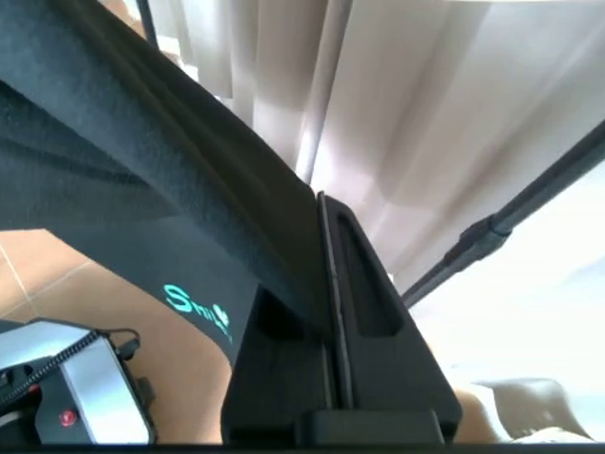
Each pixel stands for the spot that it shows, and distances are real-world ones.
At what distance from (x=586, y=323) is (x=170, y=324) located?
96.7 cm

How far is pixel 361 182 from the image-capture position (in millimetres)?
1023

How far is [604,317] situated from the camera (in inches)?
24.46

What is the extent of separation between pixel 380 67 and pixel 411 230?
421 millimetres

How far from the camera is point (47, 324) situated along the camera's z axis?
2.768ft

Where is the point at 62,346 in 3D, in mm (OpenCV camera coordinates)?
(-512, 254, 839)

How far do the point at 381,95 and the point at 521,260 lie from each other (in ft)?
1.27

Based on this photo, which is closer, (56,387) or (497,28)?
(497,28)

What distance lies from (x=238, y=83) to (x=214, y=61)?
7.44 inches

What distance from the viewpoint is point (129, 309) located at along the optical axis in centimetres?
115.3

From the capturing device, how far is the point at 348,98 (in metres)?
0.78

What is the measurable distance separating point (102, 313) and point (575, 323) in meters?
1.12

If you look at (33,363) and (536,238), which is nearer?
(536,238)

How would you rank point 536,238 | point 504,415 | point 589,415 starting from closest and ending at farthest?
point 536,238
point 589,415
point 504,415

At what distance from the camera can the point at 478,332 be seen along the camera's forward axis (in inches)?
38.61

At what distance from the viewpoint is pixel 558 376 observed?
84.3cm

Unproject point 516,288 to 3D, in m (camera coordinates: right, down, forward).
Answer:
(0.427, 0.123, 0.830)

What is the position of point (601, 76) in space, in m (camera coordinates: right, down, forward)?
(0.324, -0.163, 0.451)

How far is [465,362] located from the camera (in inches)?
40.96

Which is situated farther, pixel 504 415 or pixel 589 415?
pixel 504 415

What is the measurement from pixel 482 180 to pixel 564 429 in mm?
580

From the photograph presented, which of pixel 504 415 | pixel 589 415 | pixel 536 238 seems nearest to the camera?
pixel 536 238

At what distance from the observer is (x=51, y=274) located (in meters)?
1.15
